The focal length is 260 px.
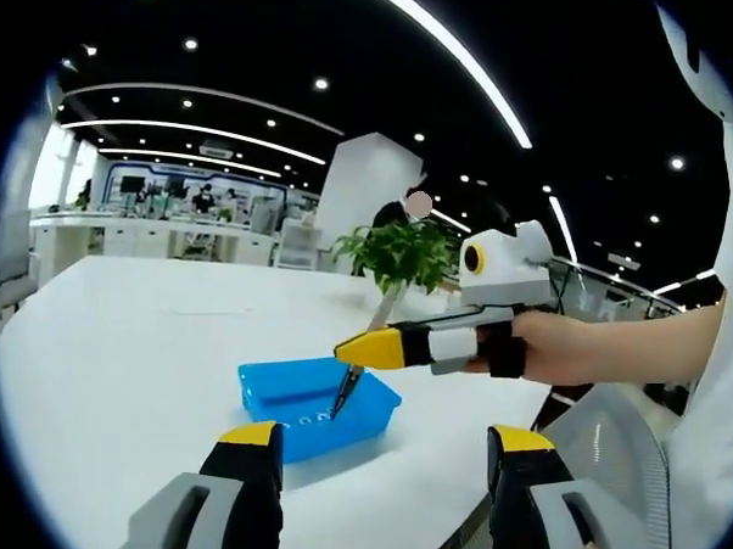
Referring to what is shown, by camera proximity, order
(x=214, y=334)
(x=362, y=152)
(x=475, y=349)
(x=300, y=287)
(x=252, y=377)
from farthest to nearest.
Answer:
1. (x=362, y=152)
2. (x=300, y=287)
3. (x=214, y=334)
4. (x=252, y=377)
5. (x=475, y=349)

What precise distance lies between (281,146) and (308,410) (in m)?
5.25

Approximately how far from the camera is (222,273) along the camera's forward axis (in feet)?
2.76

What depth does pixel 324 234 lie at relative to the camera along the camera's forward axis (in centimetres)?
368.7

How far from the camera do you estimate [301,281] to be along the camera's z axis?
3.319 feet

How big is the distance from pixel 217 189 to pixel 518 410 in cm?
550.4

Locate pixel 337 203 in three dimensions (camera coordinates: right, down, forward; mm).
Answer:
(-412, -1004, 3539)

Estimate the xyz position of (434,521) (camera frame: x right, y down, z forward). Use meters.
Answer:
(0.057, 0.225, 0.147)

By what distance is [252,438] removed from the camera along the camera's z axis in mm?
79

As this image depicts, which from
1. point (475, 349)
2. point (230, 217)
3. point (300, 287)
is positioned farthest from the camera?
point (230, 217)

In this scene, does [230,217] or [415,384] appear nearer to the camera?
[415,384]

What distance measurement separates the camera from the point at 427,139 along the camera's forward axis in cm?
312.2

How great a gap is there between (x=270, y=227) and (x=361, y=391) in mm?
3372

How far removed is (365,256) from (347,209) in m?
2.64

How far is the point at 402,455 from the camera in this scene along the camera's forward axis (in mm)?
240

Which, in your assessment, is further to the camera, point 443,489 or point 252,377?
point 252,377

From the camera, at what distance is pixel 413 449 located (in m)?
0.25

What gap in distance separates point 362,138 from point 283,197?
2283 mm

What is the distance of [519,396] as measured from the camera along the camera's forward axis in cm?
43.1

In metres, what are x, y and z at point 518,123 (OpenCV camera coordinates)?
(1.264, -1.372, 1.672)

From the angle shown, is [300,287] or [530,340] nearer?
[530,340]

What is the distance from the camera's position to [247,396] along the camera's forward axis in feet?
0.71

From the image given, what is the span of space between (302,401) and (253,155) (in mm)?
5470
